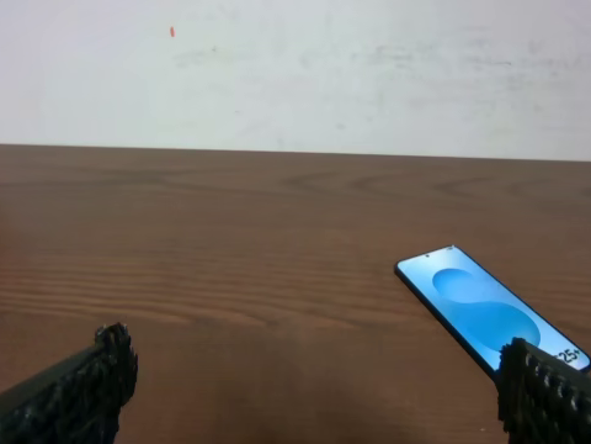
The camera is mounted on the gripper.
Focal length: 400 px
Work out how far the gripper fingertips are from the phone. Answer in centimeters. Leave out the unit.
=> 26.7
